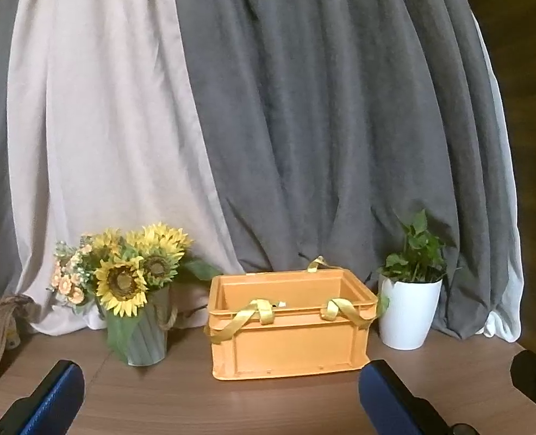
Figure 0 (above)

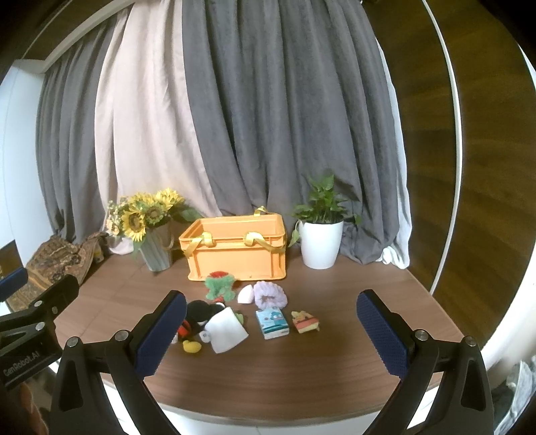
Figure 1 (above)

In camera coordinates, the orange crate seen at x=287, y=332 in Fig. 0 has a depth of 0.53 metres.
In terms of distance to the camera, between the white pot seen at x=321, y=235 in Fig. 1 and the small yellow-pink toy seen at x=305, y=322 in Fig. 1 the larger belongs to the white pot.
